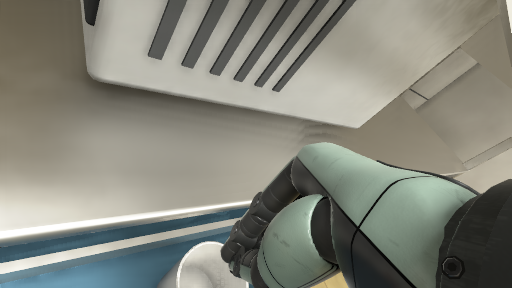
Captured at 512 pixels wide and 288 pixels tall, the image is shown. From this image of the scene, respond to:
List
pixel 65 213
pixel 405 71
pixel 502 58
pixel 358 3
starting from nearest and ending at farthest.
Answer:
pixel 65 213 → pixel 358 3 → pixel 405 71 → pixel 502 58

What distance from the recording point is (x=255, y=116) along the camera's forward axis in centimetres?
49.0

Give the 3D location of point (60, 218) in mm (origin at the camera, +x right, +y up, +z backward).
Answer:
(-163, -62, -209)

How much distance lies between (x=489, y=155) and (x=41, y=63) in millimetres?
1975

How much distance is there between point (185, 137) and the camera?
0.35 metres

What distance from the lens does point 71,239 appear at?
0.997 ft

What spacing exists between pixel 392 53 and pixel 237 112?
309mm

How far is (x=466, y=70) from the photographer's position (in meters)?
2.14

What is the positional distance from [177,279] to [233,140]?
0.21 m

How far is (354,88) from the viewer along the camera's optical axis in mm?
519

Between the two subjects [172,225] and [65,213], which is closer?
[65,213]

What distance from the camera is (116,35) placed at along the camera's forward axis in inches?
9.94

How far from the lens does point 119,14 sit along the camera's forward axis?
9.39 inches

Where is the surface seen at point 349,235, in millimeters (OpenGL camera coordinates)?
(25, -25, -68)

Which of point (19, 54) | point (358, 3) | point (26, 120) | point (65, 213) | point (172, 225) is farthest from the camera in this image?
point (172, 225)

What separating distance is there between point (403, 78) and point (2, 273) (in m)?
0.71

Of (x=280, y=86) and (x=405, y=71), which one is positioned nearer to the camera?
(x=280, y=86)

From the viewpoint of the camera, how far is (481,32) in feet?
3.05

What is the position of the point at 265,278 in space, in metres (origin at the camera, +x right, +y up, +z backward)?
(0.004, -0.056, -0.105)

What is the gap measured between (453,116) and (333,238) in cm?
273.7

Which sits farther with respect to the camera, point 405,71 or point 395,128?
point 395,128

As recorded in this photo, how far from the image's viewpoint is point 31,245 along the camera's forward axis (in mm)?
280

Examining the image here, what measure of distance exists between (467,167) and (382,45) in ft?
5.06
